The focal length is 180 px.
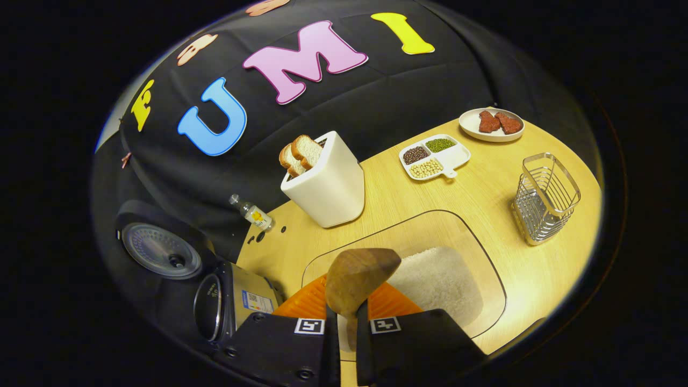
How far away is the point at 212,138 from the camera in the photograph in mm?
483

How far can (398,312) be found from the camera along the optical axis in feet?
0.241

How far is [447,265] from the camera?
0.184 m

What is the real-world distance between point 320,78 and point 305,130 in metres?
0.216

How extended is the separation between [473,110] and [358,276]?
603mm

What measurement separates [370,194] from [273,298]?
1.131ft

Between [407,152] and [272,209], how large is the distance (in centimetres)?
61.6

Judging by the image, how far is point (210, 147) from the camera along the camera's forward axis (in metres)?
0.501

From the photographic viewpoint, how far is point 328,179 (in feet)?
0.999

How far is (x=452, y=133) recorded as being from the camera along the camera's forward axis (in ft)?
1.304

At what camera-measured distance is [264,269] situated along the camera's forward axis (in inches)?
17.15

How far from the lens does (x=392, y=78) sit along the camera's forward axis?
0.444 m

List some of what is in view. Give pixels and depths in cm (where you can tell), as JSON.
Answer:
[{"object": "cooker", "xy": [226, 301], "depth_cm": 16.4}, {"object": "small bottle", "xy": [252, 213], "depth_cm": 51.2}, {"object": "wire chopstick holder", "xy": [545, 199]}, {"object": "wooden spoon", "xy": [358, 276], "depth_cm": 8.2}, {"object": "white toaster", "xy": [325, 182], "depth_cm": 30.5}, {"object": "clear container", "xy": [483, 269]}]

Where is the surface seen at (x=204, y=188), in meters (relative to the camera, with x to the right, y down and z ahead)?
(-0.654, -0.052, 0.604)

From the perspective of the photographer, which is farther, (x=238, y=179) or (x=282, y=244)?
(x=238, y=179)

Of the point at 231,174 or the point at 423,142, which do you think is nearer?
the point at 423,142

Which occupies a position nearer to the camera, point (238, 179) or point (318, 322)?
point (318, 322)

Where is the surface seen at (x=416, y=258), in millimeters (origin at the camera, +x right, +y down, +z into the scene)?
(102, 99, 219)
